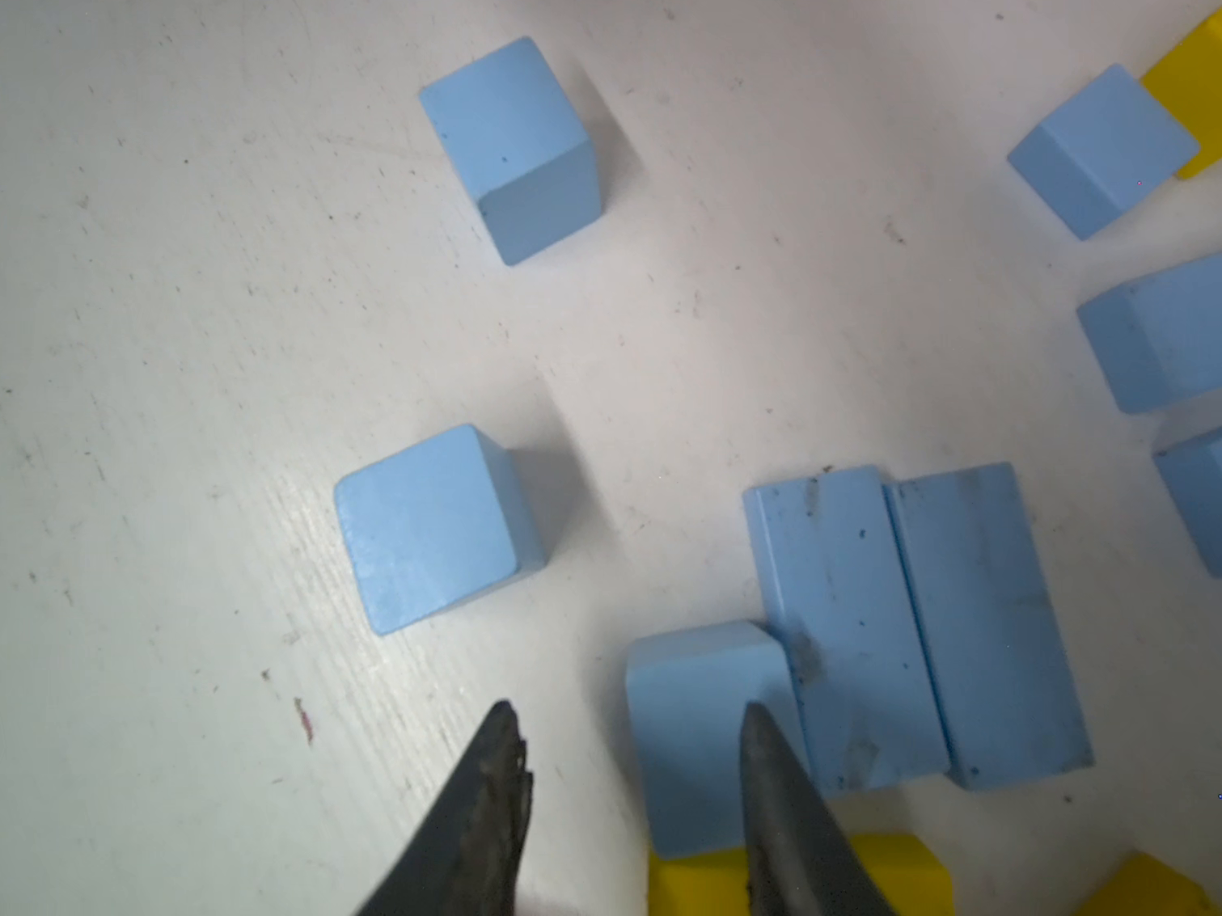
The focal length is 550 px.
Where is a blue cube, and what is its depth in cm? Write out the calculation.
Pixel: (507, 122)
Opposite edges: (461, 179), (578, 118)
Size in the image = √((578 - 461)² + (179 - 118)²) = 132 px
Actual size ≈ 2.9 cm
Depth = focal length · actual size / size in the image = 550 · 2.9 / 132 = 12.1 cm
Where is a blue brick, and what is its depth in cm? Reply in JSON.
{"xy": [819, 526], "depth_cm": 12.3}
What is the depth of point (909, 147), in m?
0.15
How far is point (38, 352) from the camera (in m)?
0.14
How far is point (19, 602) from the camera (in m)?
0.13
